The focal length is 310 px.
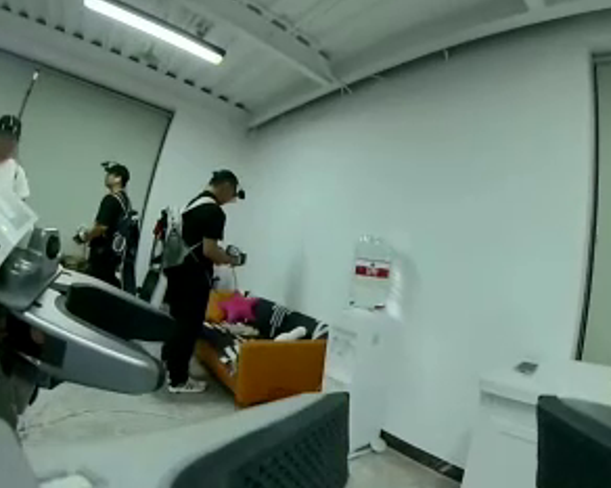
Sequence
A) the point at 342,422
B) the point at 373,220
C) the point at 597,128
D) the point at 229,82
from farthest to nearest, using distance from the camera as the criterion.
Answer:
the point at 229,82 → the point at 373,220 → the point at 597,128 → the point at 342,422

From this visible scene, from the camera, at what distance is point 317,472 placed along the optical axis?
8.0 cm

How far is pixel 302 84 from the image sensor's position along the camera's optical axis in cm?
313.0

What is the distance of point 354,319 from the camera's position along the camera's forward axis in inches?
68.35

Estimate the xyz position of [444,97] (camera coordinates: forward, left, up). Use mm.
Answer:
(1837, -851, 990)

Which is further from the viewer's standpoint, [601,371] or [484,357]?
[484,357]

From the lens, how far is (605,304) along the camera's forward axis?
98.4 cm

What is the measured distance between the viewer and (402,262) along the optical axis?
6.129ft

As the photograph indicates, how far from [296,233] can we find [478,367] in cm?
193.6

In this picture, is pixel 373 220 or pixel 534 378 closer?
pixel 534 378

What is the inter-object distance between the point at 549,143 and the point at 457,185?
57.3 centimetres

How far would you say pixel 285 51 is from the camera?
2417mm

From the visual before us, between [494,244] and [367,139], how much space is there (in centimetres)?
136.2

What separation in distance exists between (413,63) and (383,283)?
1696 millimetres

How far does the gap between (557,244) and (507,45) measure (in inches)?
53.16

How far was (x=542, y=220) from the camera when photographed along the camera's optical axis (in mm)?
1211

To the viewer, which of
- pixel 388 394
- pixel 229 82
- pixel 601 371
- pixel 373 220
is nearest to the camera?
pixel 601 371

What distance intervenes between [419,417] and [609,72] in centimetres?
229.2

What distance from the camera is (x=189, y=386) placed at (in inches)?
93.38

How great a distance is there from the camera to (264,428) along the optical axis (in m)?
0.073

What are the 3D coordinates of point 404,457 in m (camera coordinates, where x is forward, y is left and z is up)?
(1.575, -0.481, -1.245)

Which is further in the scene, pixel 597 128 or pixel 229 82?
pixel 229 82

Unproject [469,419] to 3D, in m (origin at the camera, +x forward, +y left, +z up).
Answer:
(1.332, -0.766, -0.920)
